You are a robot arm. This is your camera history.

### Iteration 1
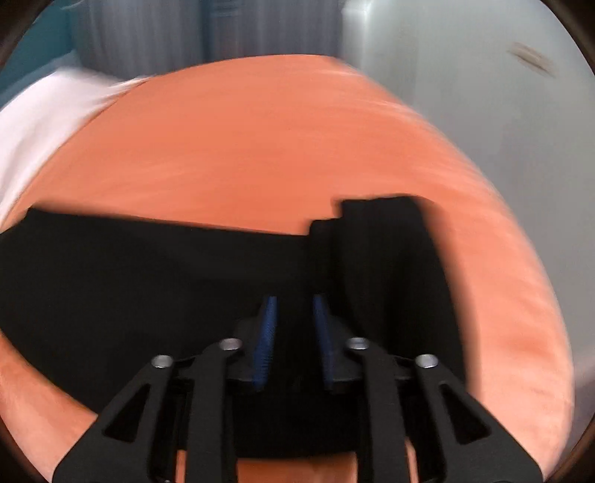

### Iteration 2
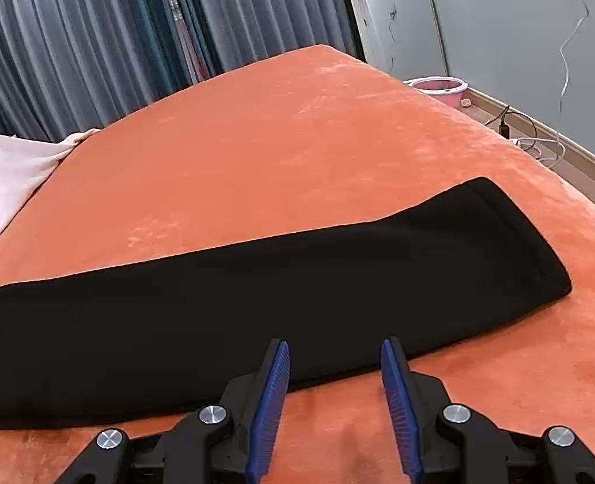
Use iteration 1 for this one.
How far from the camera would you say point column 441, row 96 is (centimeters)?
The camera is 106.4 cm from point column 441, row 96.

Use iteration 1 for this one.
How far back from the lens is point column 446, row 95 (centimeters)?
Looks like 101.7 cm.

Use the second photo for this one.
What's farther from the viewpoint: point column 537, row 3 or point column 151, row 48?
Point column 151, row 48 is further away.

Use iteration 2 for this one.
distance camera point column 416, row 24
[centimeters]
Somewhere near 193.3 cm.

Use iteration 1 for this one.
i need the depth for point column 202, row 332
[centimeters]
Around 12.9 cm.

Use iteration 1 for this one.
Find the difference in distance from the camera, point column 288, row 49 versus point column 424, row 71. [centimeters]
My estimate is 20.4 cm.

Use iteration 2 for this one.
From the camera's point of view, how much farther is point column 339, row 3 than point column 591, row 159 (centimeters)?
About 69.5 cm further away.

